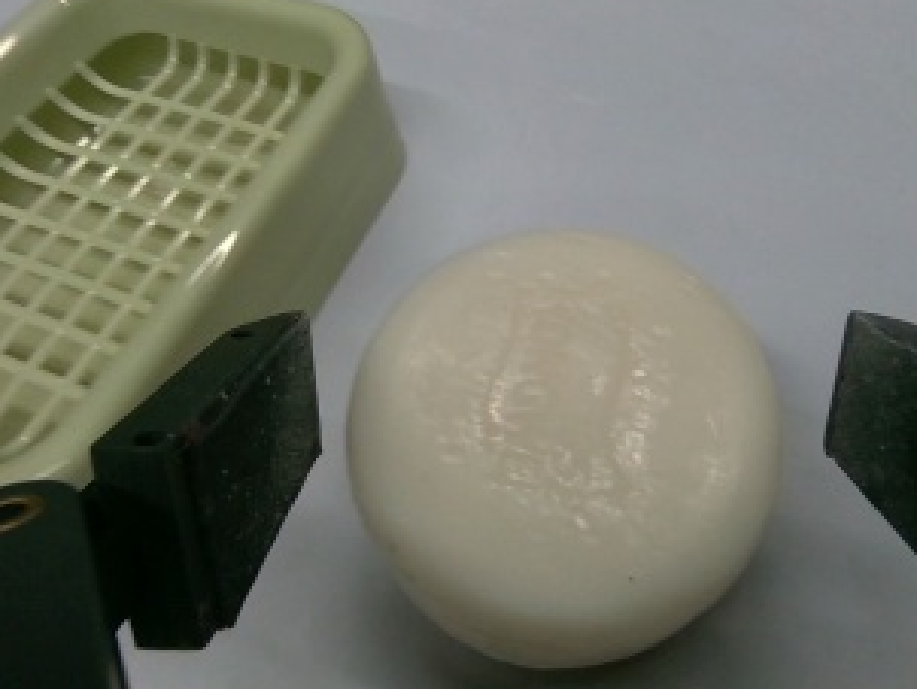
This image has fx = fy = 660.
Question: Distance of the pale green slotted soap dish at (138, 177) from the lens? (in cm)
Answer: 14.7 cm

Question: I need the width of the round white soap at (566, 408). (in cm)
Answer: 6.1 cm

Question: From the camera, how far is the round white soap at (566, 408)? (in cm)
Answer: 9.3 cm

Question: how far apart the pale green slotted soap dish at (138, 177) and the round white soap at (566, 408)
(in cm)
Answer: 11.5 cm

